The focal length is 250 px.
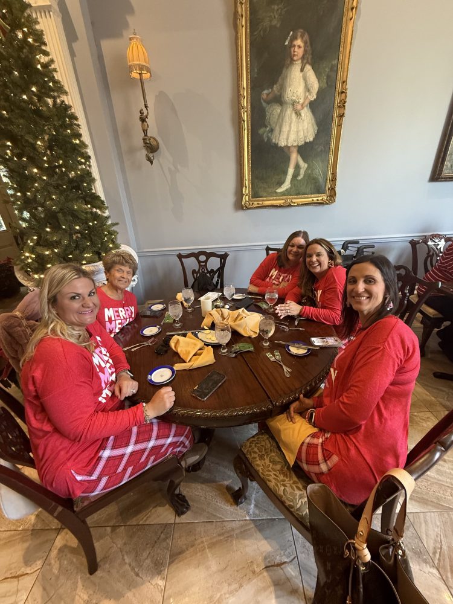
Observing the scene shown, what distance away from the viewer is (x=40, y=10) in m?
2.19

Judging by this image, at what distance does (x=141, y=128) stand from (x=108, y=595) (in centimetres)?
364

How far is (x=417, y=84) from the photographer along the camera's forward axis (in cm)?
271

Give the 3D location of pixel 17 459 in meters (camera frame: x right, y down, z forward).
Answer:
(-0.85, 0.64, 1.02)

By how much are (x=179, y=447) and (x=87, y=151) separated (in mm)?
2974

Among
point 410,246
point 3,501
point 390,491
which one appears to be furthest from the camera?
point 410,246

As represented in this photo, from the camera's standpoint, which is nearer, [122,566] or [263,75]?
[122,566]

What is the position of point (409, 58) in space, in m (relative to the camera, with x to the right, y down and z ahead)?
(1.90, -2.52, 2.62)

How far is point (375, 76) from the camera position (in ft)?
8.72

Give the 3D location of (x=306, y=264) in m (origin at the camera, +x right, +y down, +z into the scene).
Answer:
(0.62, -0.29, 1.96)

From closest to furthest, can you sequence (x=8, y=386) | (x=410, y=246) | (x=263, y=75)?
(x=8, y=386) → (x=263, y=75) → (x=410, y=246)

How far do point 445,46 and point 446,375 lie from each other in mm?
3318

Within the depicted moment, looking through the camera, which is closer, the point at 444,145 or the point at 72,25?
the point at 72,25

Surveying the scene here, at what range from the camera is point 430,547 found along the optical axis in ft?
4.17

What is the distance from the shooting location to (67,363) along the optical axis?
95cm

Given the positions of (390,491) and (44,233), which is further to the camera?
(44,233)

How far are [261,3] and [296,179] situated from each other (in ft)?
5.12

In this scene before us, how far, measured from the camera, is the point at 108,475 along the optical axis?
3.54 ft

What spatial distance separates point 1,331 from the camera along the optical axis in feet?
4.99

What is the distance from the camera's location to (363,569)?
2.08 feet

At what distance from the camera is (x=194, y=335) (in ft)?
5.13

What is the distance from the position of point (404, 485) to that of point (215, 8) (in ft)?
12.3

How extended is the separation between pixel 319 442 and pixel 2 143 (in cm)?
300
